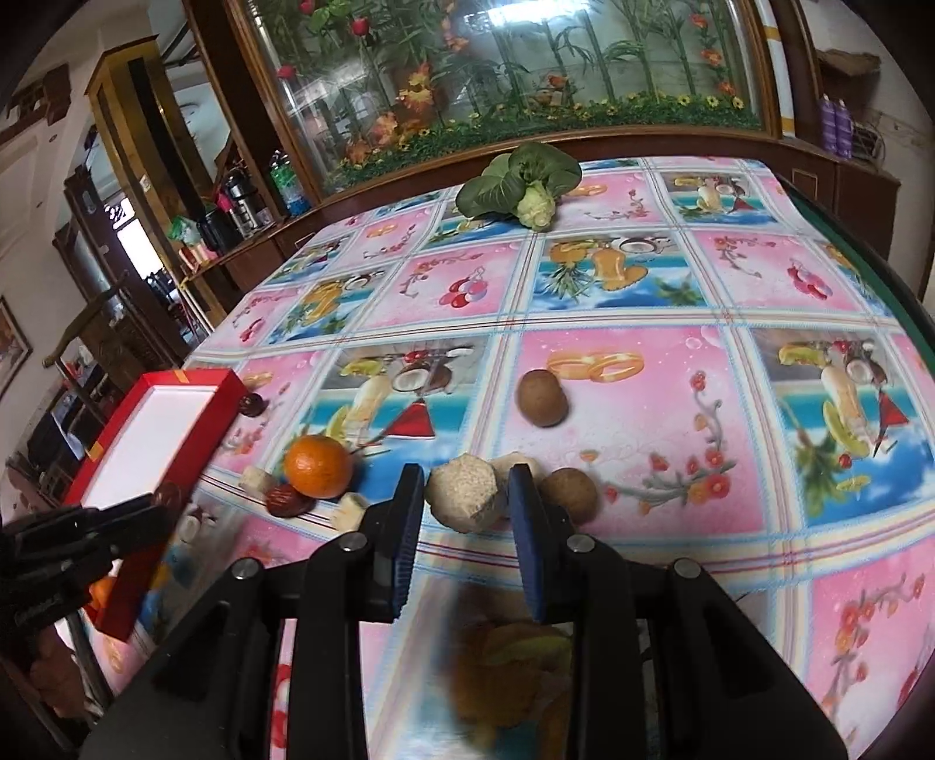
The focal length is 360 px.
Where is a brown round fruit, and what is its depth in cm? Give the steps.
Position in the image: (540, 397)
Endpoints: (528, 372), (552, 425)
Apparent span = √((552 − 528)² + (425 − 372)²) = 58 px
Physical span ≈ 2.7 cm
Depth = focal length × physical span / apparent span = 360 × 2.7 / 58 = 16.8 cm
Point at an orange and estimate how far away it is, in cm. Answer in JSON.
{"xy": [316, 465], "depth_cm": 16.0}
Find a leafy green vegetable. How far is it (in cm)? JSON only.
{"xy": [520, 183], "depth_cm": 31.6}
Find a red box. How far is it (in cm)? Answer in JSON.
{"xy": [186, 407], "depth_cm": 29.7}
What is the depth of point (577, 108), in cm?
87.7
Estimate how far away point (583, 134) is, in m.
0.882
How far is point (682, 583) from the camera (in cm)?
6.4
